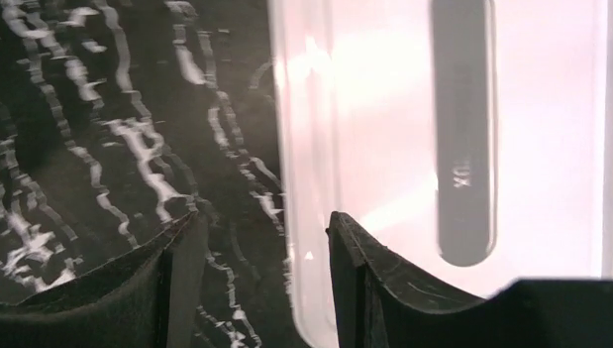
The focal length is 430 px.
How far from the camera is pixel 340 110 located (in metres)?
0.261

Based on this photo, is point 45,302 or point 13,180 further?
point 13,180

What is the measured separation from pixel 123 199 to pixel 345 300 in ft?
0.702

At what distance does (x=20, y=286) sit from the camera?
0.949 ft

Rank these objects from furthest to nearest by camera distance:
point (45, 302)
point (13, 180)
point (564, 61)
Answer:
point (13, 180)
point (564, 61)
point (45, 302)

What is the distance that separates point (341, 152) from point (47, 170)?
195 millimetres

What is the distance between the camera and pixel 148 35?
0.876 feet

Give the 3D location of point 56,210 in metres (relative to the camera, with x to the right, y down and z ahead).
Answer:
(-0.169, 0.025, 0.282)

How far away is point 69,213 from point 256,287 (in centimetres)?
13.6

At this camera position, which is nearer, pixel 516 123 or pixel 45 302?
pixel 45 302

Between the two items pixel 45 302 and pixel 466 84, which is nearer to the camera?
pixel 45 302

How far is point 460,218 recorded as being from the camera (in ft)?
0.877

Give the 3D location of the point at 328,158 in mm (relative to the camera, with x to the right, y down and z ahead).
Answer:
(13, -10, 266)

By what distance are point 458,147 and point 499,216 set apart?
0.050 meters

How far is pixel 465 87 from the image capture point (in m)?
0.257

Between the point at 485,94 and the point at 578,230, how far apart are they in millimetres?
102

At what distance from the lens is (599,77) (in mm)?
254

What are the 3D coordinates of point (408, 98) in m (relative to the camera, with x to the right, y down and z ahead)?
(0.060, -0.045, 0.258)

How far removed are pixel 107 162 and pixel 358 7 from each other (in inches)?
7.38

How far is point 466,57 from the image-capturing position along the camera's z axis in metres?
0.254

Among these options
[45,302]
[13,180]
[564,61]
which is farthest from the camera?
[13,180]

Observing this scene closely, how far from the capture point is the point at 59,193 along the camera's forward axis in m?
0.281

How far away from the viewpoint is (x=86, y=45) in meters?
0.268
